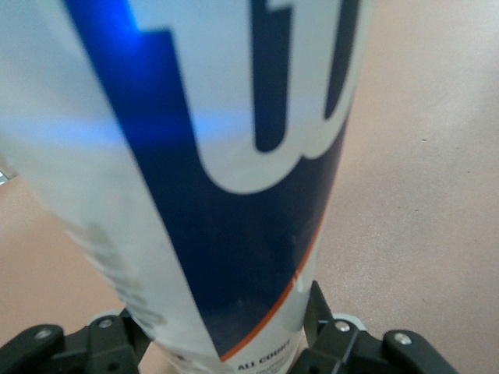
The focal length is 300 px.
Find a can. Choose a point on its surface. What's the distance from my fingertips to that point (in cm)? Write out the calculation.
Where the fingertips would meet: at (233, 304), depth ≈ 16.4 cm
Can: at (175, 128), depth ≈ 4.7 cm
Forward = object depth - fingertip depth = 4.7 - 16.4 = -11.7 cm
Right of the fingertips ≈ -0.1 cm
Down from the fingertips ≈ -7.2 cm
Total distance = sqrt(forward^2 + right^2 + down^2) = sqrt((-11.7)^2 + (-0.1)^2 + (-7.2)^2) = 13.7 cm
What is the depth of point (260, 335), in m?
0.095
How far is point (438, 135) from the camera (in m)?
0.282
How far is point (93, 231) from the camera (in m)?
0.060
